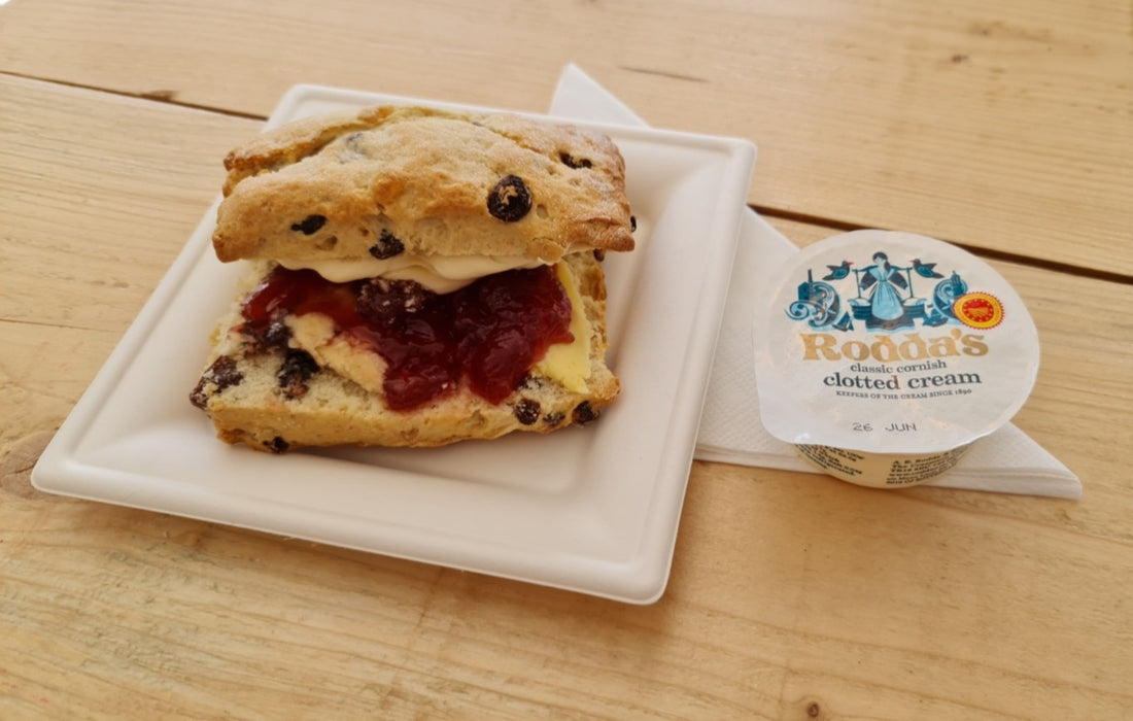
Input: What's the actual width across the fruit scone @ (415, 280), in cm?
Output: Approximately 9.6 centimetres.
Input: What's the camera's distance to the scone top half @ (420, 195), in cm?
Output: Approximately 27.7 centimetres.
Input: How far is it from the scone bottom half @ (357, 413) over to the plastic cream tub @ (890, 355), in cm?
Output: Approximately 11.7 centimetres.
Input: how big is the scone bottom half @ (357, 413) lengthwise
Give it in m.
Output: Approximately 0.094 metres.
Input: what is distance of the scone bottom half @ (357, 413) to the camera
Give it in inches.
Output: Approximately 11.2 inches.
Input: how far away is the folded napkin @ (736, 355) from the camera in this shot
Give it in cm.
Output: Approximately 31.1 centimetres.
